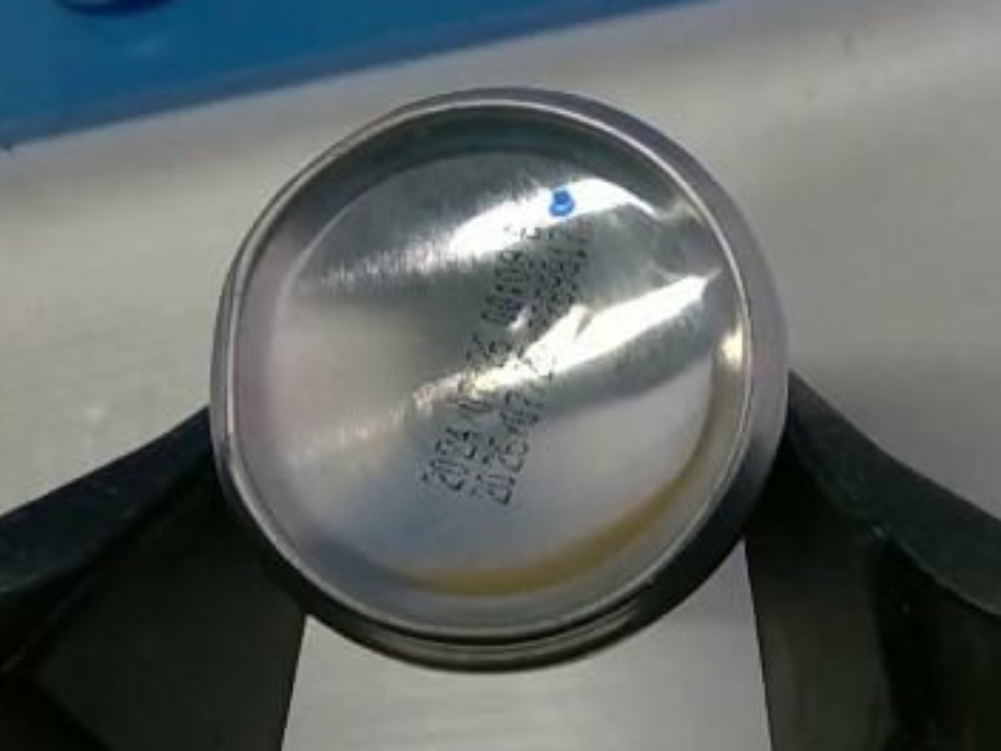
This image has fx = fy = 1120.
<question>Set the gripper width for the can near (501, 348): how wide is it? Report lengths in mm. Answer in JSON.</question>
<answer>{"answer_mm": 51}</answer>
<question>What's the depth to the can near (501, 348)? Report lengths in mm. Answer in JSON.</question>
<answer>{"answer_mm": 100}</answer>
